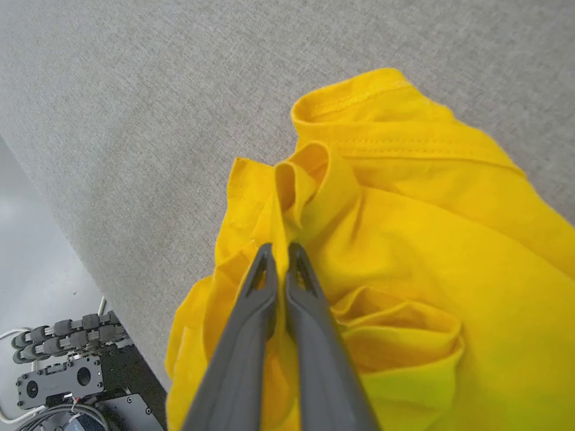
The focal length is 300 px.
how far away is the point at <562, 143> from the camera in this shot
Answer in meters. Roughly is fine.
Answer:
about 0.10 meters
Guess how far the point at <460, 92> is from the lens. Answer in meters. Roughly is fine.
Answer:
about 0.12 meters
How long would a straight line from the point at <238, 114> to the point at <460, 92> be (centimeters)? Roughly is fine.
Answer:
about 10 centimeters
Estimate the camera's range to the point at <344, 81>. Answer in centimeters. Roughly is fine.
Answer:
about 13 centimeters
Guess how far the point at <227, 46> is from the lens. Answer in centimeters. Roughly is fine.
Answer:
about 15 centimeters
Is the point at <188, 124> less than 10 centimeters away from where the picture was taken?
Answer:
no
